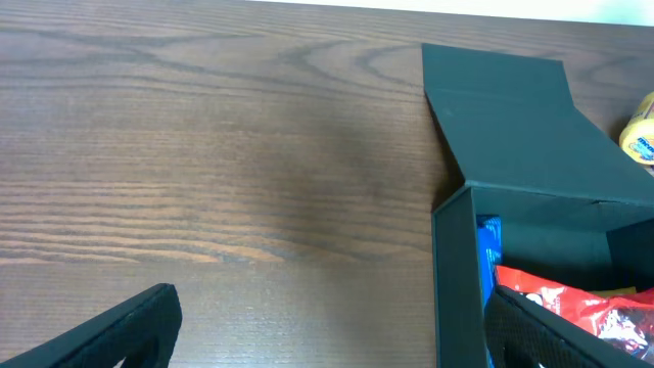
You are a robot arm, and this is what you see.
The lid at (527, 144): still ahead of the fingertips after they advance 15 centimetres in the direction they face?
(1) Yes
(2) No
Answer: 1
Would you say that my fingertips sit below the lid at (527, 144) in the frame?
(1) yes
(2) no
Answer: 1
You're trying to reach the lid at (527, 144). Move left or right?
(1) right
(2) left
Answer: 1
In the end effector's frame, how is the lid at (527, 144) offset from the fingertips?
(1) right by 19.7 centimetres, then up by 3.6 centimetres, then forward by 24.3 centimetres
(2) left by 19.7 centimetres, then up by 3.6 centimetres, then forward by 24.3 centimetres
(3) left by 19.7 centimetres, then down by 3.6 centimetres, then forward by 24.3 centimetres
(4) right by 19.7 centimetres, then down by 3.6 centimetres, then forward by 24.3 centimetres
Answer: 4
